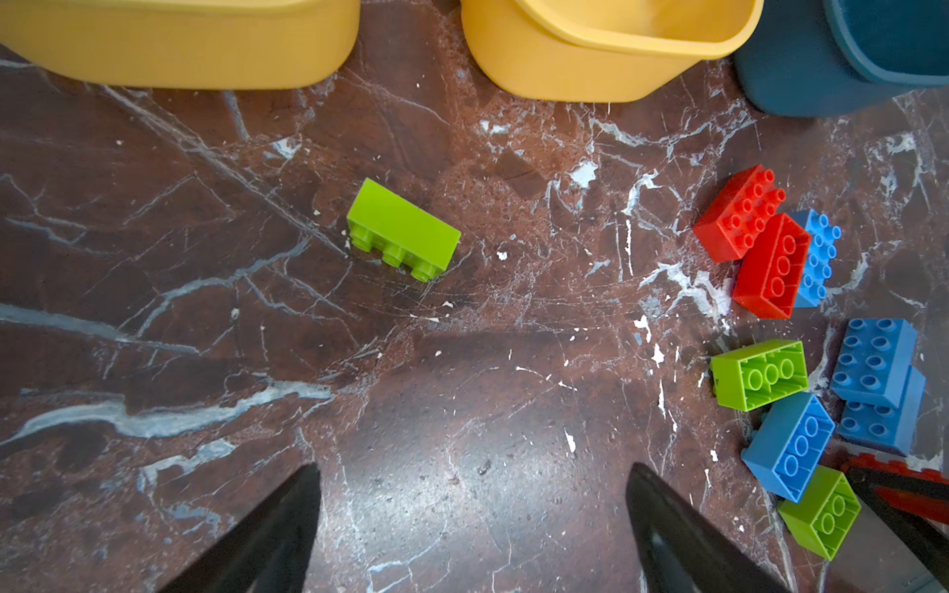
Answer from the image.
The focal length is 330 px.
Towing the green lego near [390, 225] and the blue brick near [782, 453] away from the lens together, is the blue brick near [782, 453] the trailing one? no
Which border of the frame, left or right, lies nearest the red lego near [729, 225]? right
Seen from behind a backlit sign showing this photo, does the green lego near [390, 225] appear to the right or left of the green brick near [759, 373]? right
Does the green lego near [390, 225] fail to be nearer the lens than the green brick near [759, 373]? no
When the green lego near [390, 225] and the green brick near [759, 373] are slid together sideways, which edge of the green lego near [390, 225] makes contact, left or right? right
